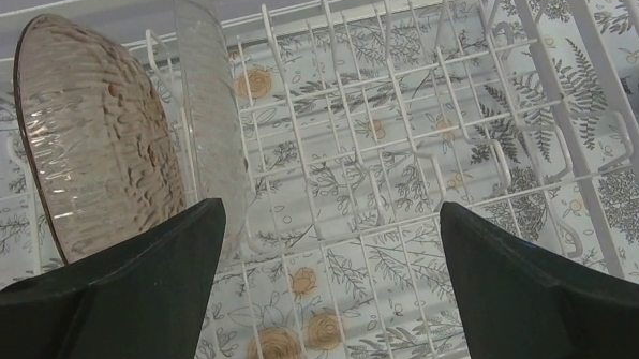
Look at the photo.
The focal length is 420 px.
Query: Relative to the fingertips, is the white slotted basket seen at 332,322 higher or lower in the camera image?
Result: lower
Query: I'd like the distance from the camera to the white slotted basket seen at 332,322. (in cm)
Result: 31.0
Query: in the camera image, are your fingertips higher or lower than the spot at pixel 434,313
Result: higher
